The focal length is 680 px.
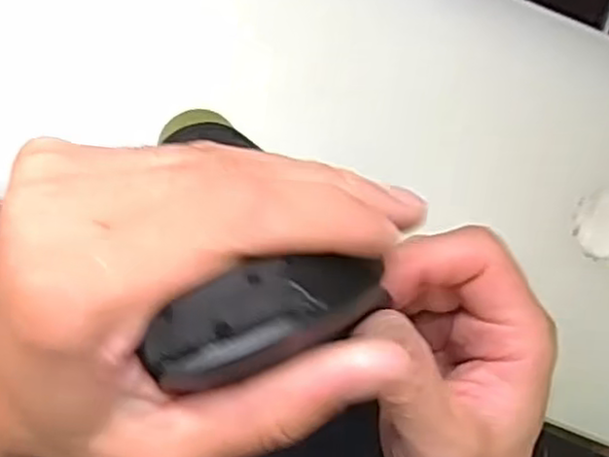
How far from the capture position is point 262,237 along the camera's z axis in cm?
16.0

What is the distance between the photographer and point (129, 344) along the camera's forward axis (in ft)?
0.519

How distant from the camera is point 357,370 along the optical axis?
0.167 m

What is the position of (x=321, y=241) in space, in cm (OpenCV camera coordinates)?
(0.3, 0.4, 17.2)

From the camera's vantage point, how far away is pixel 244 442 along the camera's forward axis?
0.172m

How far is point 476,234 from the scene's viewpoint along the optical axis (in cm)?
27.9

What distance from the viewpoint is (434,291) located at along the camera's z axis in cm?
29.4

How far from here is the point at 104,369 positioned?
0.162 meters

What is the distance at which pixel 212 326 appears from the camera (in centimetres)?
15.3

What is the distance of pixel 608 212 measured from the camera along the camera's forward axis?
0.484 metres
